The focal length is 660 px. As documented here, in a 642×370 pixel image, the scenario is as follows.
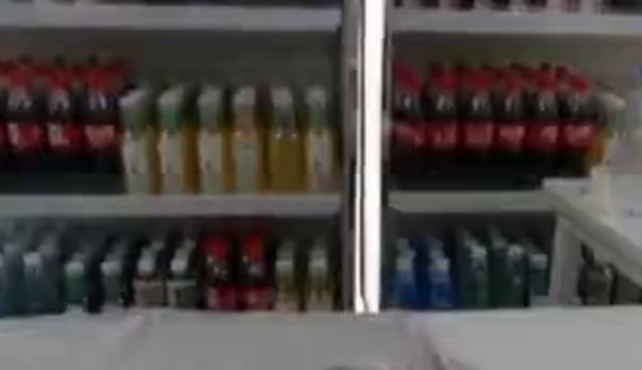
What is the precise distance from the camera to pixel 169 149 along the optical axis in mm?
1348

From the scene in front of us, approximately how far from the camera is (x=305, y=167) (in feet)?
4.476

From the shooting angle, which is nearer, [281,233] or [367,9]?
[367,9]

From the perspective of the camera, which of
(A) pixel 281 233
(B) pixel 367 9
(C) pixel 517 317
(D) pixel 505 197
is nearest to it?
(C) pixel 517 317

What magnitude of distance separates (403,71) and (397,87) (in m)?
0.073

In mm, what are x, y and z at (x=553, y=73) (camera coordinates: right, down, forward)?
(534, -256, 1511)

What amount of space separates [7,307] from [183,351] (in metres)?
0.996

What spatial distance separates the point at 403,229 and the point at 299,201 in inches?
13.56

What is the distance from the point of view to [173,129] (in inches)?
53.01

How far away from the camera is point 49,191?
4.402 ft

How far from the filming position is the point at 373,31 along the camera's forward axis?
1194 millimetres

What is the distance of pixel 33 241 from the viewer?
4.924ft

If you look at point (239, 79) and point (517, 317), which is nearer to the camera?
point (517, 317)

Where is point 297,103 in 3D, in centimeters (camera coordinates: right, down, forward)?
(-4.5, -16.4, 138.4)

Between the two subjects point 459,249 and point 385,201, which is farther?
point 459,249

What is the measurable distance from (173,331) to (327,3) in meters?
0.914

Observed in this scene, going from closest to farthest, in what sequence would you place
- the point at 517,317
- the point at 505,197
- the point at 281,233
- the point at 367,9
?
the point at 517,317 → the point at 367,9 → the point at 505,197 → the point at 281,233

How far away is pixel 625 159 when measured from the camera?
3.204 feet

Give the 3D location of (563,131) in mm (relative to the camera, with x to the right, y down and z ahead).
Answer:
(503, -112, 1355)

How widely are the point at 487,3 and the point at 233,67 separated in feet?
2.068

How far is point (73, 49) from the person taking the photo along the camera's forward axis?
63.69 inches

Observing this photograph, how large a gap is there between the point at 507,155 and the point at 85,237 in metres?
0.972

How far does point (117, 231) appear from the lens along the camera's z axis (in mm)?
1601
